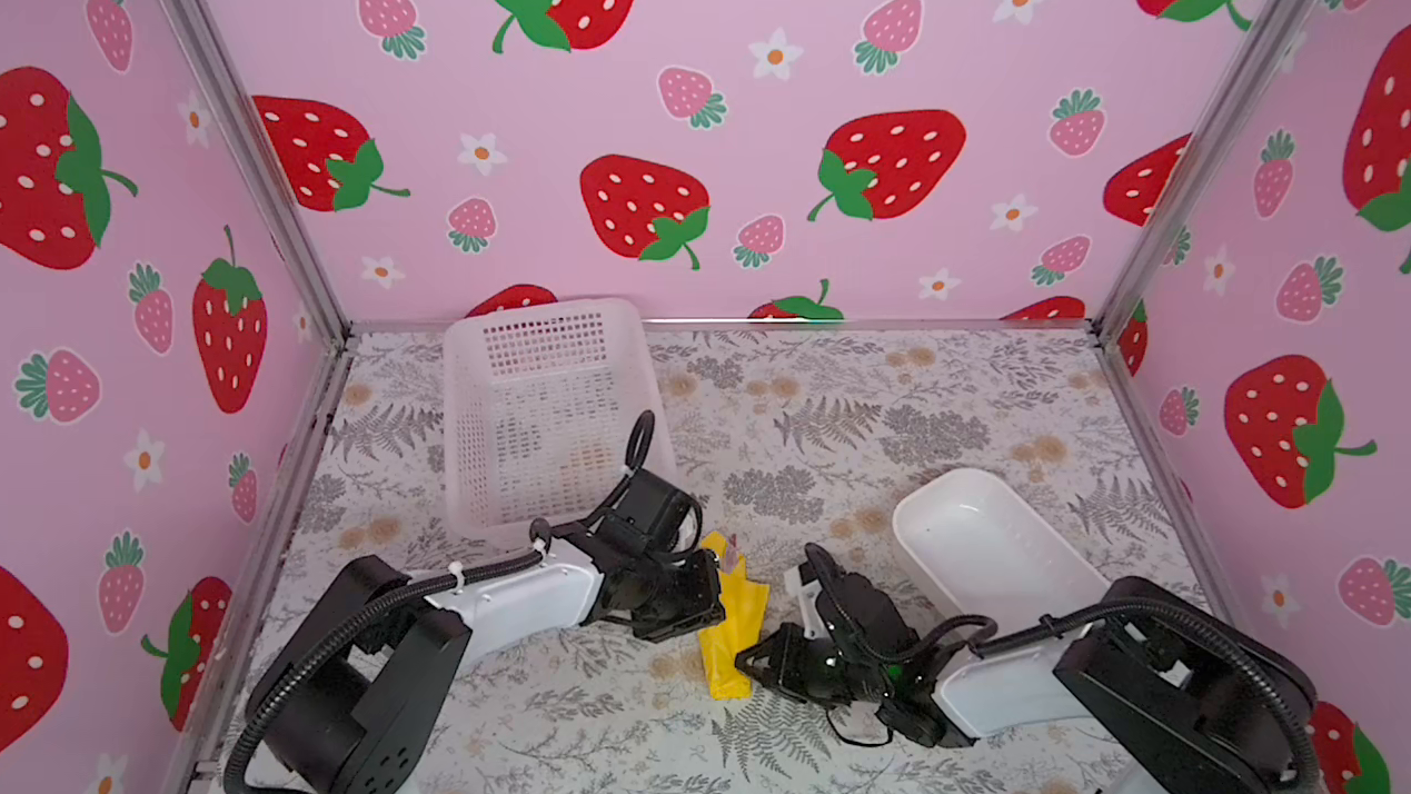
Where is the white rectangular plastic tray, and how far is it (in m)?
(959, 536), 1.007 m
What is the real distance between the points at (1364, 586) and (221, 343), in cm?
128.1
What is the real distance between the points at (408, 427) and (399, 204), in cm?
30.7
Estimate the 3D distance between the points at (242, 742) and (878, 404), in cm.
91.4
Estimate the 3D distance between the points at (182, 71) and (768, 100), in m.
0.68
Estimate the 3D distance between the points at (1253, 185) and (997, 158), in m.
0.29
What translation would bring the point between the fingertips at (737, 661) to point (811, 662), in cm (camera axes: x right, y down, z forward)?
6.6, -2.9, -9.4
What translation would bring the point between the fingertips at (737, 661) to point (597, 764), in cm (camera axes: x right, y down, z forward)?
-14.9, 8.8, -6.0
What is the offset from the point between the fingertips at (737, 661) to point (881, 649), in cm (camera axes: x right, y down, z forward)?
11.5, -6.7, -18.0
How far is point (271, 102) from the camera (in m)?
1.00
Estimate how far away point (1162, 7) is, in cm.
91.6
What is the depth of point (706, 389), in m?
1.17
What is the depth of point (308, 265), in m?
1.16
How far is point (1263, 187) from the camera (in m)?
0.95
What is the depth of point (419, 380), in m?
1.18
